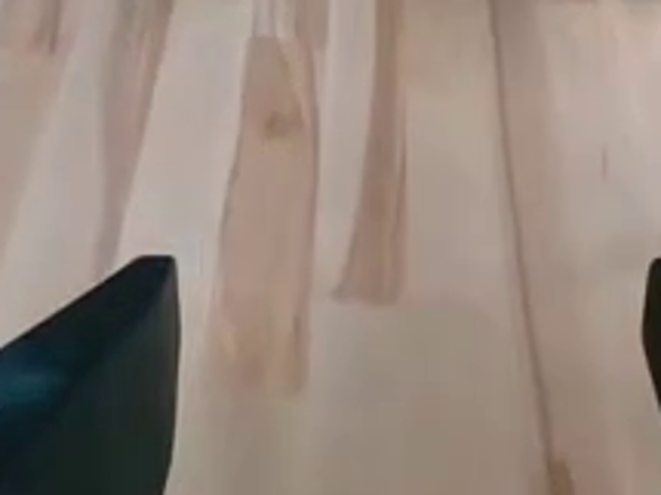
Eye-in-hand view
Give an estimate of the distance between the surface at (59,127) and the surface at (330,44).
(A) 92 mm (B) 158 mm
Answer:
(B)
distance the surface at (216,278) and the surface at (361,308)
(A) 65 mm (B) 141 mm (C) 306 mm
Answer:
(A)
What is the distance between the camera and the surface at (330,44)?
(A) 550 mm (B) 847 mm
Answer:
(A)
Which is more close to camera, the surface at (41,422) or the surface at (597,358)?
(A) the surface at (597,358) (B) the surface at (41,422)
Answer:
(B)
Say whether the surface at (216,278) is located less than 870 mm from the camera that shot this.
(A) Yes (B) No
Answer:
(A)
